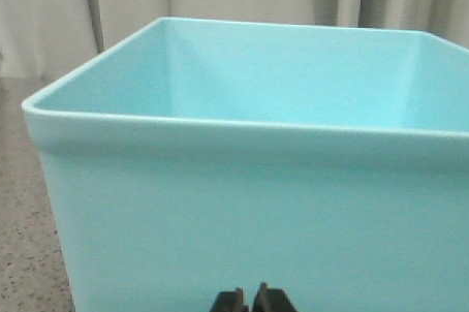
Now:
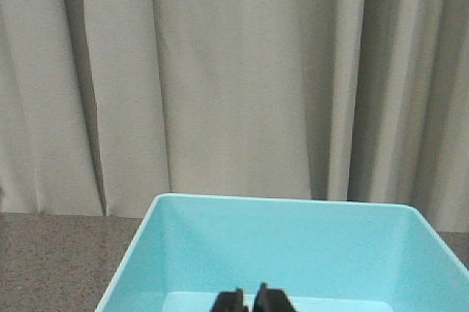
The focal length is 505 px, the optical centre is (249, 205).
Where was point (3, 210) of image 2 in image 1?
[3, 74]
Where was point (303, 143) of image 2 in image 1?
[309, 1]
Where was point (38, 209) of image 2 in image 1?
[38, 74]
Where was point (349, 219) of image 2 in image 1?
[358, 45]
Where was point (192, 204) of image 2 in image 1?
[195, 27]
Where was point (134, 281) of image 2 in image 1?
[137, 68]
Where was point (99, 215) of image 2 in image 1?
hidden
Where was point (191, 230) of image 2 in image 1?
[194, 58]
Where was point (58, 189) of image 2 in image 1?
[57, 52]
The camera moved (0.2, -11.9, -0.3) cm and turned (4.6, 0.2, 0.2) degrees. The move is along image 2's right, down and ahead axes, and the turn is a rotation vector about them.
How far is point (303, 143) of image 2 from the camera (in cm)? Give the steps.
Same point in image 1: (309, 1)
Lens distortion: small
Without the rotation = (309, 1) rotated by (-4.6, -0.2, -0.2) degrees = (305, 47)
Parallax in y = 47 - 143 = -96 px
Pixels from centre = 47 - 205 = -158 px
Depth = (focal length * move down - pixels from centre * move ahead) / parallax = (505 * (-11.9) - (-158) * (-0.3)) / (-96) = (-6009.5 - 47.4) / (-96) = -6056.9 / (-96) = 63.1 cm
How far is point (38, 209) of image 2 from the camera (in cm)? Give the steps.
Same point in image 1: (38, 74)
Lens distortion: small
Without the rotation = (38, 74) rotated by (-4.6, -0.2, -0.2) degrees = (39, 117)
Parallax in y = 117 - 209 = -92 px
Pixels from centre = 117 - 205 = -88 px
Depth = (focal length * move down - pixels from centre * move ahead) / parallax = (505 * (-11.9) - (-88) * (-0.3)) / (-92) = (-6009.5 - 26.4) / (-92) = -6035.9 / (-92) = 65.6 cm
